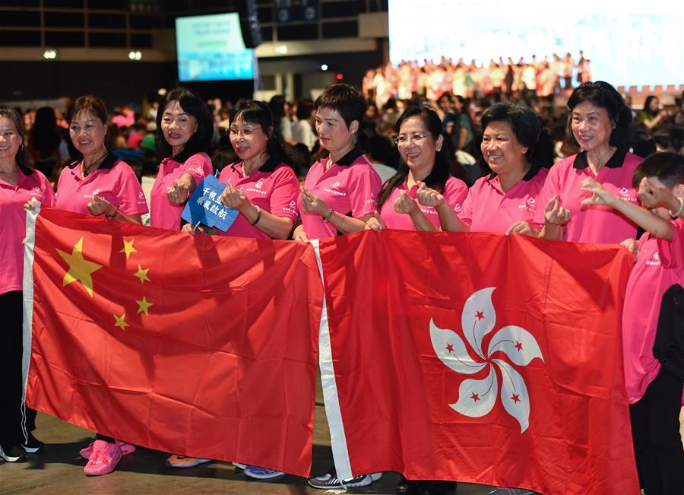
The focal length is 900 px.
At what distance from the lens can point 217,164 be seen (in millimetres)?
5309

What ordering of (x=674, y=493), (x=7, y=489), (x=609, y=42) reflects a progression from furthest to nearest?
(x=609, y=42)
(x=7, y=489)
(x=674, y=493)

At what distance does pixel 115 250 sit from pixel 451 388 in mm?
1515

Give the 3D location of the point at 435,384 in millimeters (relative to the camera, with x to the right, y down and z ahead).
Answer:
(337, 495, 3256)

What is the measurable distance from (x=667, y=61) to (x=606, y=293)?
12976 millimetres

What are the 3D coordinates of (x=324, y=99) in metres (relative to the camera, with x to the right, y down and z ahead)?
(-0.07, -0.60, 3.63)

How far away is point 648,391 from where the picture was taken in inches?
114

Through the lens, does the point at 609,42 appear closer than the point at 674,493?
No

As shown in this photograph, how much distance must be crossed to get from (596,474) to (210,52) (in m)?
22.2

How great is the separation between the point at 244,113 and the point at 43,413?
2.03 m

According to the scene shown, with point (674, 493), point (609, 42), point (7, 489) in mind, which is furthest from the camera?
point (609, 42)

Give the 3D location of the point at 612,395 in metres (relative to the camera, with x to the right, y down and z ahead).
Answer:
(0.86, 0.47, 2.87)

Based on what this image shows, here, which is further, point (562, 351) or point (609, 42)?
point (609, 42)

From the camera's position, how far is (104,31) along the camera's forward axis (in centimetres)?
2545

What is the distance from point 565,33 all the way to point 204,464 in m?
13.1

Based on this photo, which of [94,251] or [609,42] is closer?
[94,251]

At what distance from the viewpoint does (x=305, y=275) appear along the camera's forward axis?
3.40 m

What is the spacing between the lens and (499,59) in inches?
654

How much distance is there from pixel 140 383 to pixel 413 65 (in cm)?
1477

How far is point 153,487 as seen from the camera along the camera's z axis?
3.64 metres

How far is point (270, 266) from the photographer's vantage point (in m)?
3.44

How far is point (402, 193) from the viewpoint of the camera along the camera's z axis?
3.15 m

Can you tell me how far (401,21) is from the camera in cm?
1719
